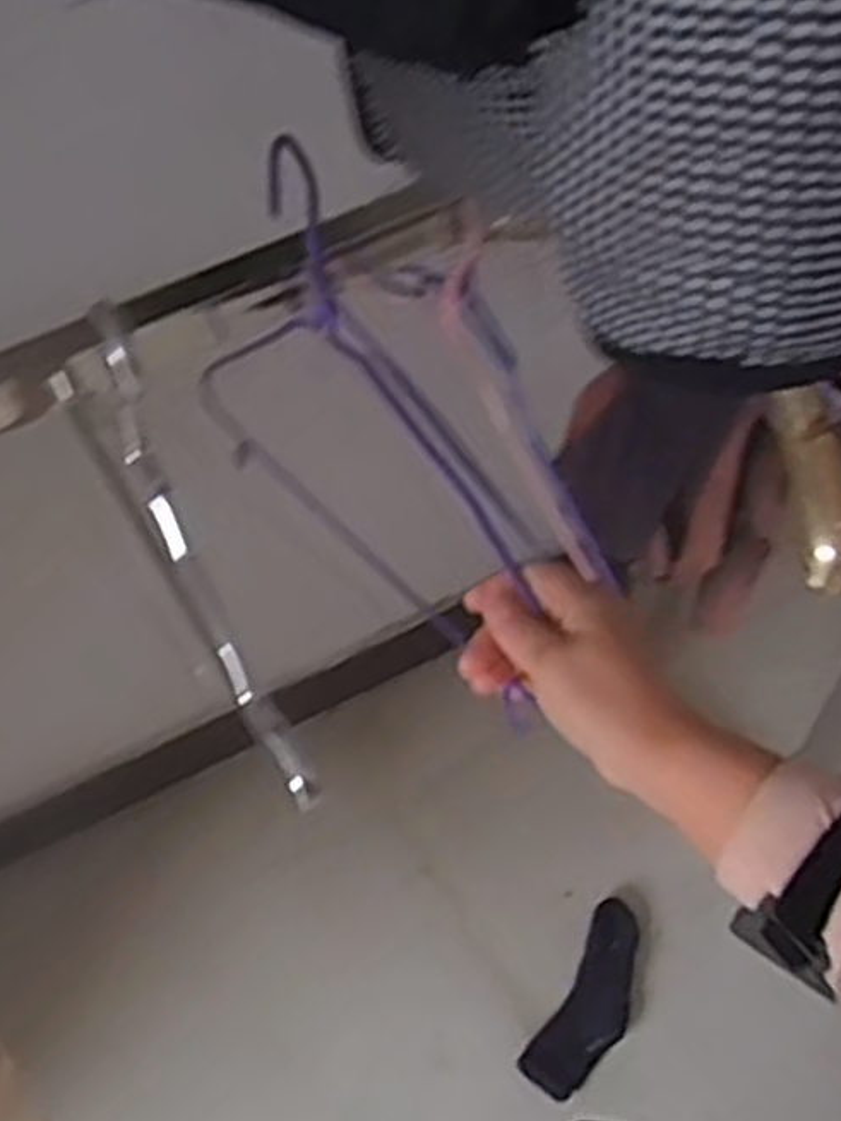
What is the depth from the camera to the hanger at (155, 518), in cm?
72.5
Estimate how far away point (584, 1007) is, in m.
1.39
